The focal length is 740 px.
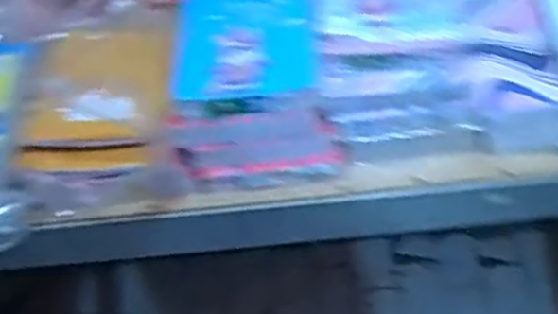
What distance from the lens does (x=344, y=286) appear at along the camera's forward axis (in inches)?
64.08

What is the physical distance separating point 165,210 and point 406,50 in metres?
0.337

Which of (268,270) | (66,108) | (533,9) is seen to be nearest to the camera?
(66,108)

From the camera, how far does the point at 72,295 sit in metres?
1.605

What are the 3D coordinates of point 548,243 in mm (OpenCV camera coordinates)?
(566, 182, 1512)

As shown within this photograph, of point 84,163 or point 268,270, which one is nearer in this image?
point 84,163

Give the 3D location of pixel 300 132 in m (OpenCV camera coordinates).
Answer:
(0.025, -0.026, 0.823)

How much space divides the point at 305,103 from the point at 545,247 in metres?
0.929

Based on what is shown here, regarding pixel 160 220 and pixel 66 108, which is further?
pixel 160 220

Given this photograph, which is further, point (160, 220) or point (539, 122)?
point (160, 220)

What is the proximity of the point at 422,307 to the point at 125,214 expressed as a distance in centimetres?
90.8

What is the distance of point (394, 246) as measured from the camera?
161.7 cm

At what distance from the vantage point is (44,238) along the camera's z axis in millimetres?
860

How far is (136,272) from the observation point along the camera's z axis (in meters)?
1.660

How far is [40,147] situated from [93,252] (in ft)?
0.584

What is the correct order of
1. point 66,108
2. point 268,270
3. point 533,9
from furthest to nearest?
point 268,270
point 533,9
point 66,108

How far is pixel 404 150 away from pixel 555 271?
831mm

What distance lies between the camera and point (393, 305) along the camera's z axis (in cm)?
160.3

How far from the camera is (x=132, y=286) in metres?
1.650

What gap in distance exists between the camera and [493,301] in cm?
155.6

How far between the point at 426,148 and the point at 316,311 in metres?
0.857

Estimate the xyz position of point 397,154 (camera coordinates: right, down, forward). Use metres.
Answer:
(0.139, -0.002, 0.850)

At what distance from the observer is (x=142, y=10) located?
1019mm
